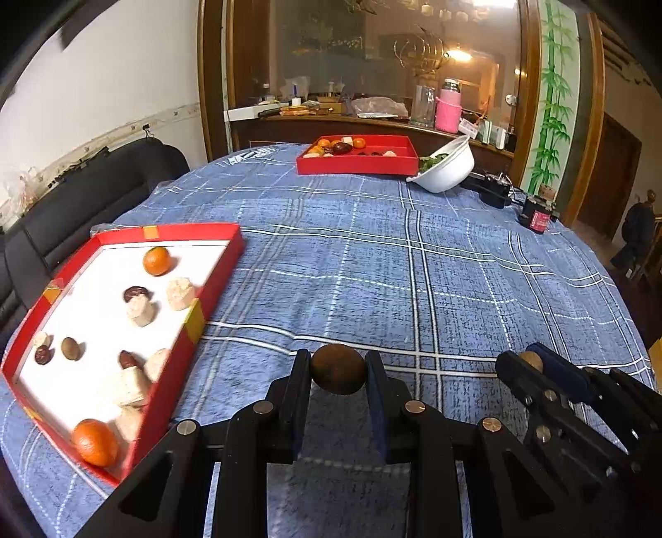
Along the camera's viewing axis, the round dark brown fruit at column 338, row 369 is 10.6 centimeters out.
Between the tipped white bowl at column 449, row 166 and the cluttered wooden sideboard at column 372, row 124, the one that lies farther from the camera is the cluttered wooden sideboard.
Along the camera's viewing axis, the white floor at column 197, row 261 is 24.4 centimeters out.
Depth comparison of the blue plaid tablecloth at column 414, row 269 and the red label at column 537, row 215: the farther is the red label.
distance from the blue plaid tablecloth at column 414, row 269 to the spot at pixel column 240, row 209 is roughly 24.7 centimeters
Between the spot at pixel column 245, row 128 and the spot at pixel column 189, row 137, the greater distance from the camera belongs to the spot at pixel column 189, row 137.
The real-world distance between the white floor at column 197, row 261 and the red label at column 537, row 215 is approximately 52.1 centimeters.
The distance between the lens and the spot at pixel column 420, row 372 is 16.5 centimeters.
